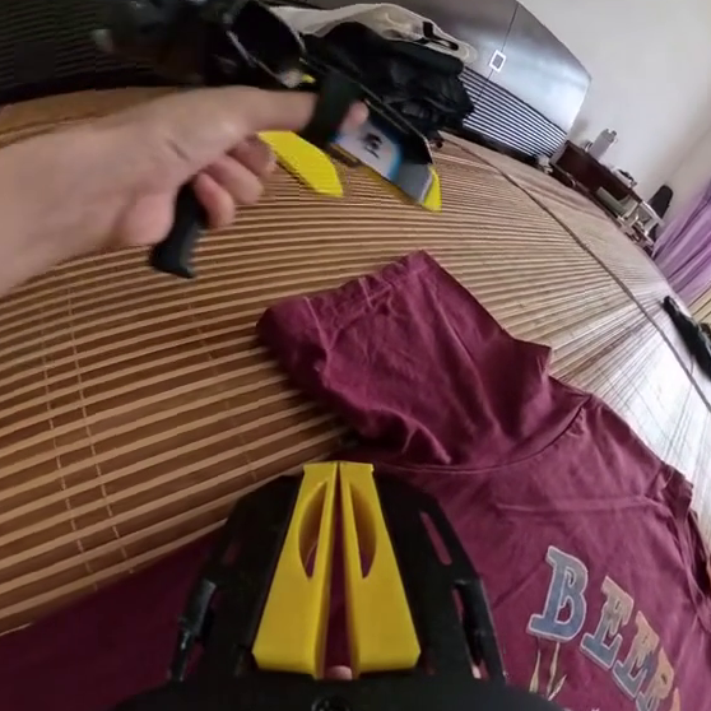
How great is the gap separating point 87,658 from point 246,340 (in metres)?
0.232

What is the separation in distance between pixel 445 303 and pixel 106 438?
0.341 meters

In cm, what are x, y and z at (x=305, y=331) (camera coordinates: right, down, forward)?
(-3.8, -1.8, 26.8)

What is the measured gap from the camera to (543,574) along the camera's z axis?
0.219 meters

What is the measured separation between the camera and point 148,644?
11.9cm

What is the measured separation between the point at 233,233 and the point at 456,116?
74.3 centimetres

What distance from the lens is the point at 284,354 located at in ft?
0.848

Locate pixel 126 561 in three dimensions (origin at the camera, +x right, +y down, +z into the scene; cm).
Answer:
(-12.4, 10.5, 14.4)

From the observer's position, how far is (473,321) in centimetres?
39.0

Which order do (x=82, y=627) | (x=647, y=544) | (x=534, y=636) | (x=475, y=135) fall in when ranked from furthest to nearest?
(x=475, y=135) → (x=647, y=544) → (x=534, y=636) → (x=82, y=627)

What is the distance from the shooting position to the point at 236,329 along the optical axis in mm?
268

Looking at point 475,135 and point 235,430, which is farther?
point 475,135

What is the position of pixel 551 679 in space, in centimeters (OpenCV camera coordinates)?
(15.0, 22.3, 16.3)

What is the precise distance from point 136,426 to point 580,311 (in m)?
0.639

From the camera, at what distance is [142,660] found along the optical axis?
112 millimetres

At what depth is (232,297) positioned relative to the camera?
0.944ft

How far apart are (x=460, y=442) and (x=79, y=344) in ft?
0.990

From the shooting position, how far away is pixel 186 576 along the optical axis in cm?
14.9

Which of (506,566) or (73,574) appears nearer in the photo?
(73,574)

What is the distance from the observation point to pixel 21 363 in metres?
0.189

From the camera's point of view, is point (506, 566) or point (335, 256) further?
point (335, 256)

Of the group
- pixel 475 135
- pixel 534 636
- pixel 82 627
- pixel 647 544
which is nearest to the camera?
pixel 82 627

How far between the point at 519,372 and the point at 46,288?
1.488 feet
